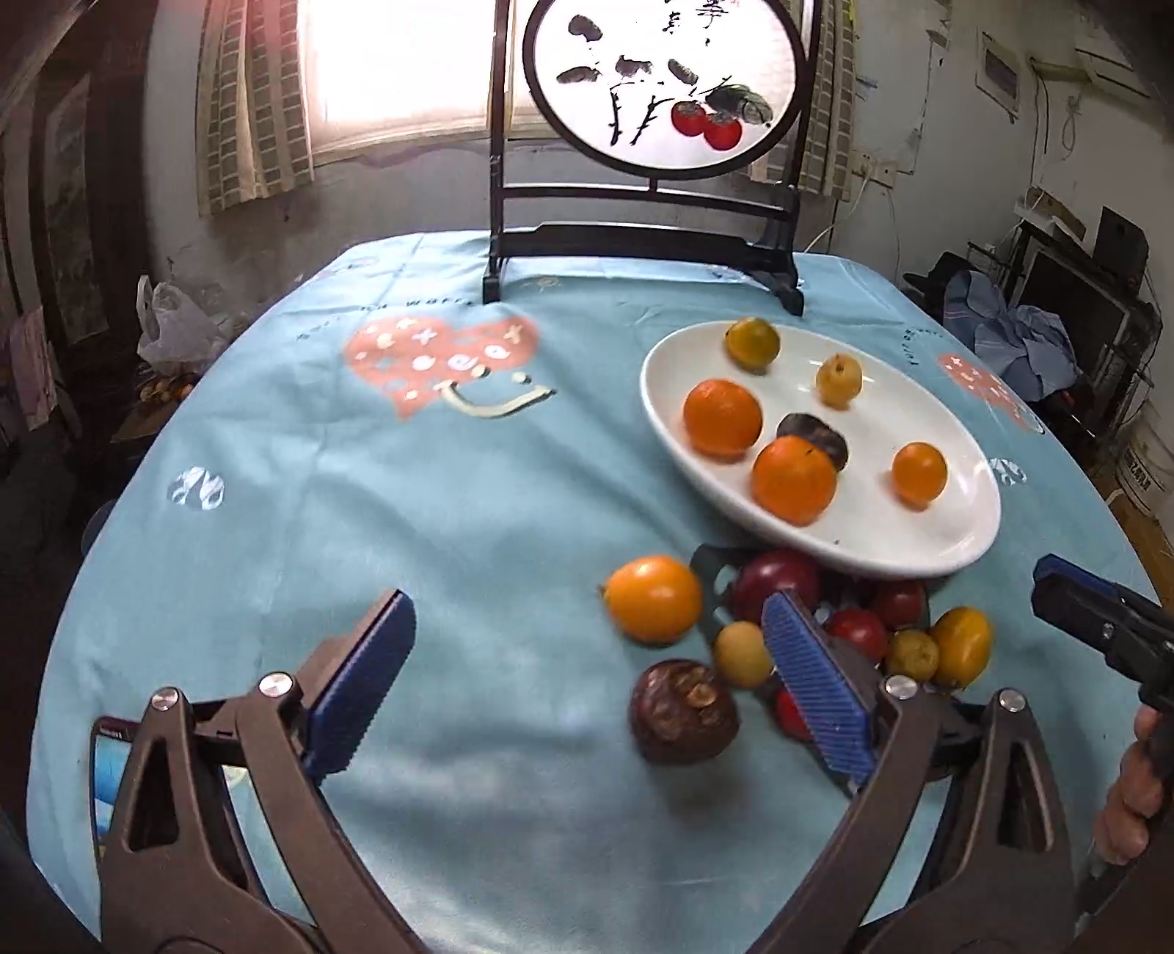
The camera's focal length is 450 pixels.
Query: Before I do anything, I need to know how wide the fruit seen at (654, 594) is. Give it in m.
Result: 0.036m
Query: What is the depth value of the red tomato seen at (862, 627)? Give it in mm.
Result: 159mm
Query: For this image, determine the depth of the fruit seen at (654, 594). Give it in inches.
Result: 6.6in
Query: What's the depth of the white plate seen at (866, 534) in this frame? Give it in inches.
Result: 8.3in
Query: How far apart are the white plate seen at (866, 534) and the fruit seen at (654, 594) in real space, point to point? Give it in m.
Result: 0.134m
